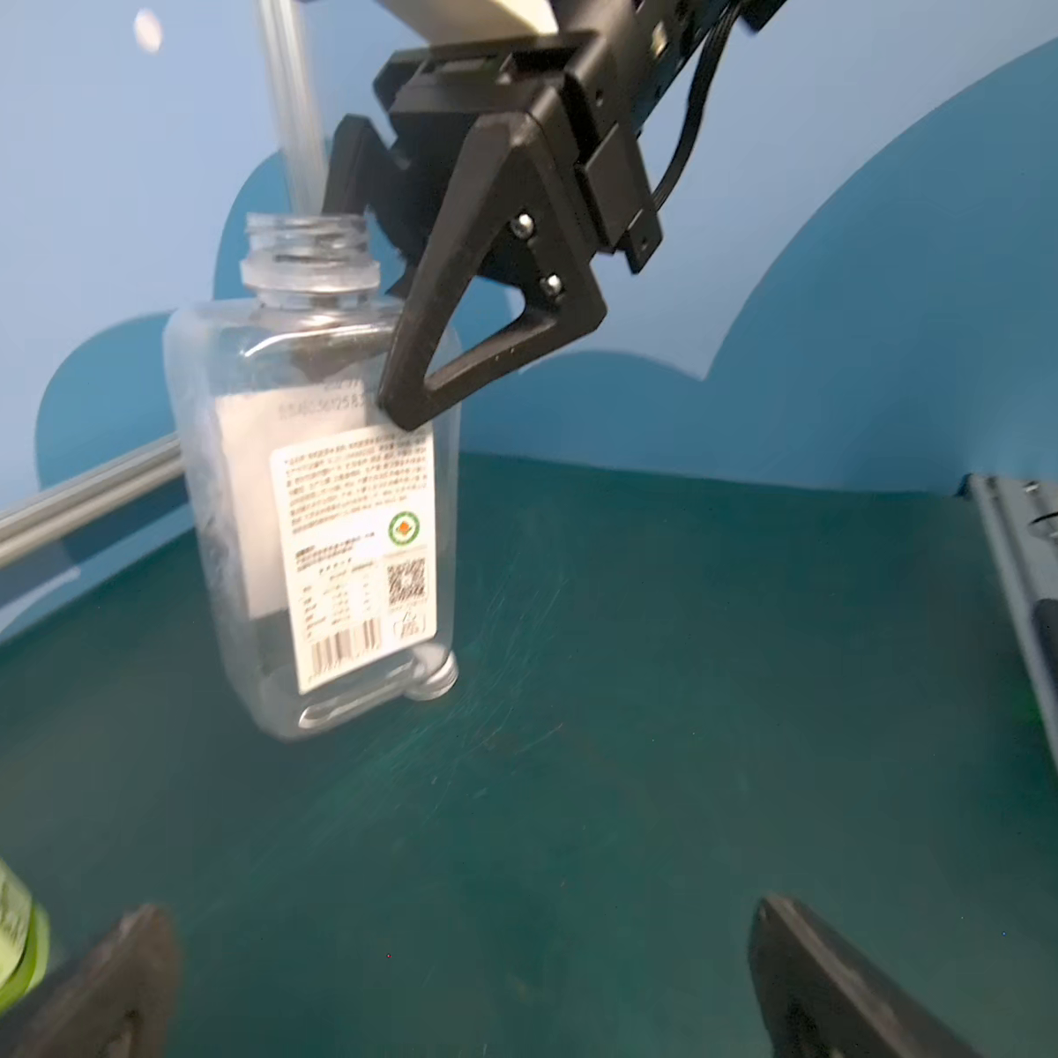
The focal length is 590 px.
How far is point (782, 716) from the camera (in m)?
0.35
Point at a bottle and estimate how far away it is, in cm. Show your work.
Position in the image: (320, 494)
Edges: (277, 215), (372, 707)
Size in the image = sqrt((372 - 277)^2 + (707 - 215)^2) = 501 px
True size ≈ 15.8 cm
Depth = focal length * true size / size in the image = 590 * 15.8 / 501 = 18.6 cm
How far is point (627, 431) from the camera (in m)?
0.64
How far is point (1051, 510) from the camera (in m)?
0.49
